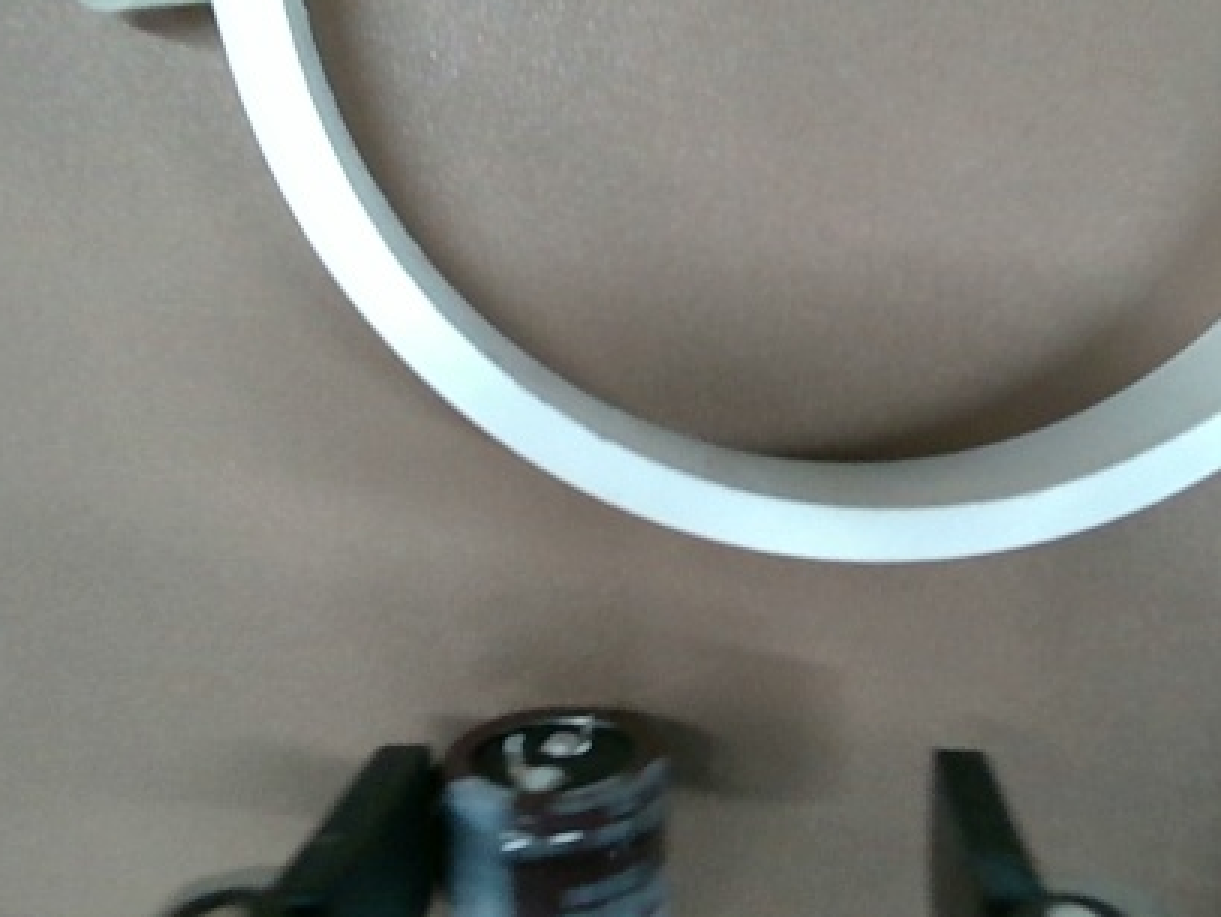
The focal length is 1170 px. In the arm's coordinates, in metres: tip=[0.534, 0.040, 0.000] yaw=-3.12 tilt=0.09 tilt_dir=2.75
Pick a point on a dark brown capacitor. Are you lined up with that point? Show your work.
Dark brown capacitor: at (557, 897)
Where the gripper would land: (679, 838)
Offset right in the picture ≈ -0.015 m
Offset up in the picture ≈ 0.005 m, ignoring height (the point only appears below the landing spot because of the viewpoint)
Picture right, in the arm's axes = (cos(yaw), sin(yaw)) = (cos(-3.12), sin(-3.12)) = (-1.000, -0.022)
Picture up, in the arm's axes = (-sin(yaw), cos(yaw)) = (0.022, -1.000)
Move = offset right · picture right + offset up · picture up = -0.015 · (-1.000, -0.022) + 0.005 · (0.022, -1.000) = (0.015, -0.005) m
Target = tip + move = (0.534, 0.040) + (0.015, -0.005) = (0.549, 0.035) m
Length of the move = √(0.015² + (-0.005)²) = 0.016 m
Lined up (within 0.02 m)? 0.016 < 0.02, so yes
